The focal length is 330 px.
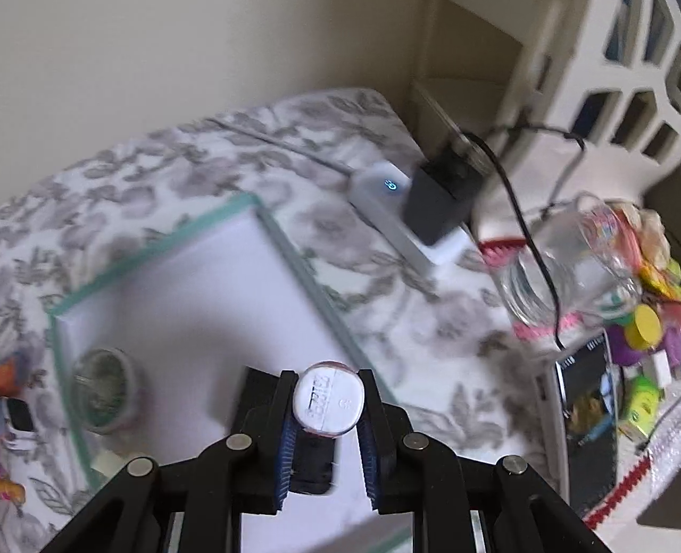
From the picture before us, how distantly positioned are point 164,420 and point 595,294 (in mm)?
406

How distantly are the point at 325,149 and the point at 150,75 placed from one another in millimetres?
258

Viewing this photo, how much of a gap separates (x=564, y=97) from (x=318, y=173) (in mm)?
246

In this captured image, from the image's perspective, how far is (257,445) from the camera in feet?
0.25

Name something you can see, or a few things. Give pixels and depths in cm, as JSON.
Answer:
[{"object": "small white-capped tube", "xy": [329, 401], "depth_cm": 9.2}, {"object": "teal-rimmed tray", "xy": [281, 291], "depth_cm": 26.1}, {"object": "round tin", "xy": [104, 390], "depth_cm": 18.9}]

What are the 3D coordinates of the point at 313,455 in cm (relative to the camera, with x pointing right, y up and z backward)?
(-1.6, -11.1, -18.0)

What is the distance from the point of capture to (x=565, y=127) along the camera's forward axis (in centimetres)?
19.5

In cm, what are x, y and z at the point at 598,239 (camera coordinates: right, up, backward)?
(21.2, 3.3, -20.6)

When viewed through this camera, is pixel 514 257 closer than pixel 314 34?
Yes

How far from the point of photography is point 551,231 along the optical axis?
0.25 metres

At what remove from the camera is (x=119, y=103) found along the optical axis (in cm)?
32.0

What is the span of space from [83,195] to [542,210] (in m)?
0.55

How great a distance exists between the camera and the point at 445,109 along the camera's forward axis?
1.310 ft

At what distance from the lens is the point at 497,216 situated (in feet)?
0.99

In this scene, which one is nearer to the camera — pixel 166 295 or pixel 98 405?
pixel 98 405

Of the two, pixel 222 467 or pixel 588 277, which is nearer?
pixel 222 467

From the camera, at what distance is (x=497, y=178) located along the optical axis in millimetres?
259

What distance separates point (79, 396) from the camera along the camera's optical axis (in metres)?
0.18
